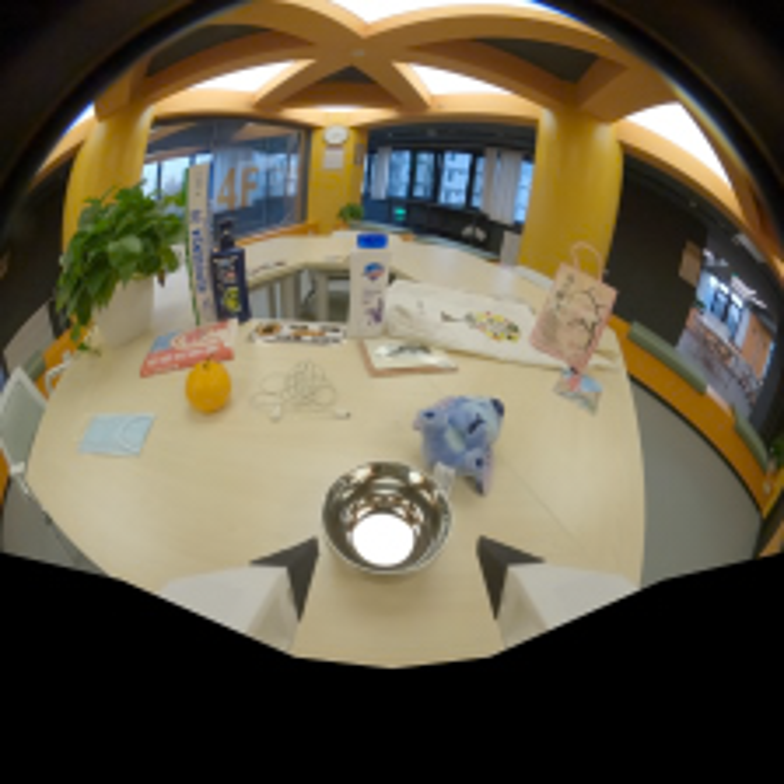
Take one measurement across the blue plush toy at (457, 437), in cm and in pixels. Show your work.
True size ≈ 8.8 cm
Edge pixels: (417, 428), (492, 446)
Size in pixels = √((492 - 417)² + (446 - 428)²) = 77 px
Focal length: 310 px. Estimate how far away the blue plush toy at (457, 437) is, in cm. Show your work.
Depth = focal length × true size / size in pixels = 310 × 8.8 / 77 = 35.4 cm
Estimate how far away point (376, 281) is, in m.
0.527
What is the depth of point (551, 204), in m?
2.037
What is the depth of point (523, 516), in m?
0.309
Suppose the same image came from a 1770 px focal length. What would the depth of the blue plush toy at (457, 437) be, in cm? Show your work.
Depth = focal length × true size / size in pixels = 1770 × 8.8 / 77 = 202.3 cm
